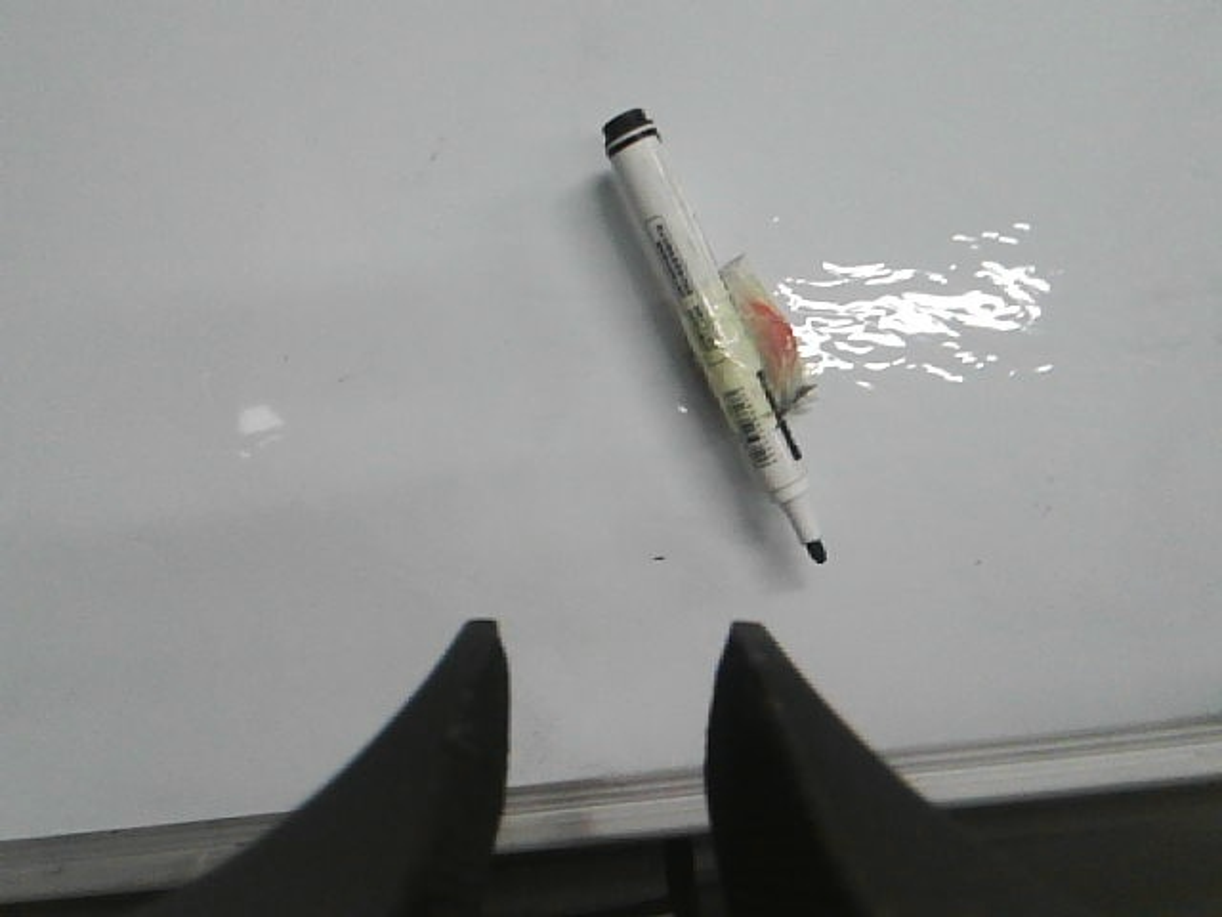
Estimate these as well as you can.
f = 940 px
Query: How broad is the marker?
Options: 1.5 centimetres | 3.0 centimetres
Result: 1.5 centimetres
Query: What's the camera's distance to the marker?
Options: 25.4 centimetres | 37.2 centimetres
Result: 25.4 centimetres
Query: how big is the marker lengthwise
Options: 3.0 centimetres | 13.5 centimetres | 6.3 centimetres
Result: 13.5 centimetres
